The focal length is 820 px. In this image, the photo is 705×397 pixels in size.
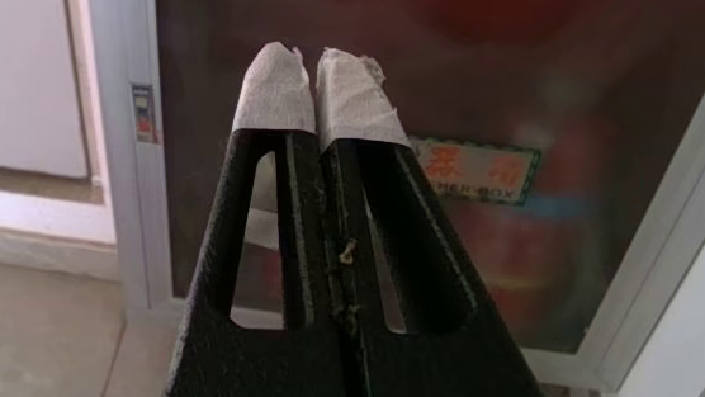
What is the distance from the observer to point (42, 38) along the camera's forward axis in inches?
44.41

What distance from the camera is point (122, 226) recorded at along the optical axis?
1068 millimetres

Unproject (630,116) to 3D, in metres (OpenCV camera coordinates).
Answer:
(0.279, -0.086, 0.878)

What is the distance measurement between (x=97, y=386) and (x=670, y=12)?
1.00m

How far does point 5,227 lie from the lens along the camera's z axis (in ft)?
4.56

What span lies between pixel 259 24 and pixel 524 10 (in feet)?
0.85

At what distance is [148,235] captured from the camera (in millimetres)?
1076

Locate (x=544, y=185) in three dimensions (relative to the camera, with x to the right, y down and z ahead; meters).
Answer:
(0.209, -0.017, 0.961)

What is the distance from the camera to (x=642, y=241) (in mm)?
999

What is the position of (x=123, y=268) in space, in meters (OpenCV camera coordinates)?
(-0.321, 0.097, 1.124)

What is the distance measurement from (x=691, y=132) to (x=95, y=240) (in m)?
0.95

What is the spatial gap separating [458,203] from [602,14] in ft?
0.96

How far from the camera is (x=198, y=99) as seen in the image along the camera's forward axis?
2.986 ft

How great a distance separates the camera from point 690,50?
81.5 cm

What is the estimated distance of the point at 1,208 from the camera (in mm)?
1349

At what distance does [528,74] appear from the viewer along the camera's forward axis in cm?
85.1

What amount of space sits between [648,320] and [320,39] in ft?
1.85
